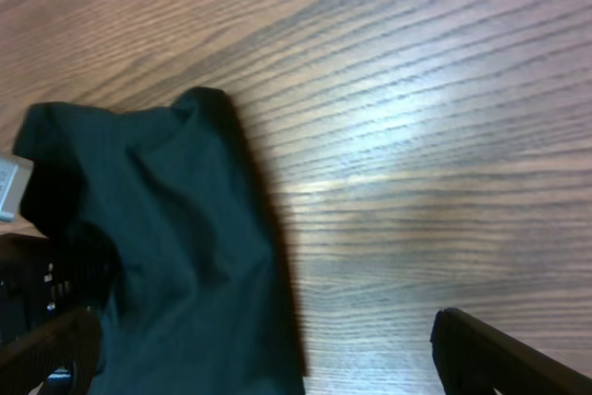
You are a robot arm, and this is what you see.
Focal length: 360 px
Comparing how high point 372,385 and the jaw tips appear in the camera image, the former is lower.
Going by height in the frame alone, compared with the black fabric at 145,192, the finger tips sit lower.
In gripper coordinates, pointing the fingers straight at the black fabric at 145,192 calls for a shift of 9.7 centimetres left and 4.5 centimetres down.
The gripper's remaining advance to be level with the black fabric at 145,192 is 18.8 centimetres.
